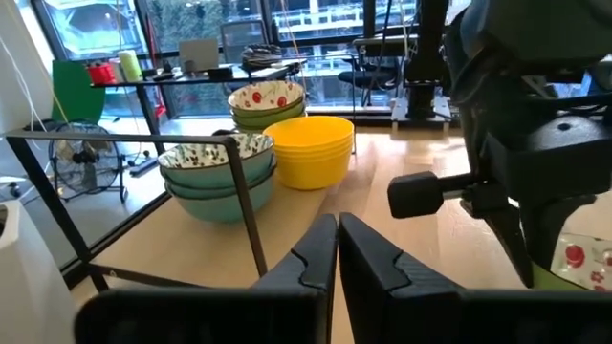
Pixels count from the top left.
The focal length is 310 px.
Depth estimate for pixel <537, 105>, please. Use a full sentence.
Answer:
Pixel <537, 105> lies at roughly 16.9 cm from the camera.
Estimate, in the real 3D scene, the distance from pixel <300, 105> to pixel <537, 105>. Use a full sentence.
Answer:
The distance of pixel <300, 105> from pixel <537, 105> is about 35.3 cm.
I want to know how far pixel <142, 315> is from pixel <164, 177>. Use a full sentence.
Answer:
distance from pixel <142, 315> to pixel <164, 177> is roughly 28.0 cm
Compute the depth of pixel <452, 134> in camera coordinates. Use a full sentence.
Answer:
The distance from the camera to pixel <452, 134> comes out to 65.4 cm.
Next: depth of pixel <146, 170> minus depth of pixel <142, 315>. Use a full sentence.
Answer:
Subtracting the depth of pixel <142, 315> from that of pixel <146, 170> gives 279.6 cm.
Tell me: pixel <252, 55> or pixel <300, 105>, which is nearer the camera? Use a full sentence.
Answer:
Comparing pixel <252, 55> and pixel <300, 105>, the smaller distance from the camera belongs to pixel <300, 105>.
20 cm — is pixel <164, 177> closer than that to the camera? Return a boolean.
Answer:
False
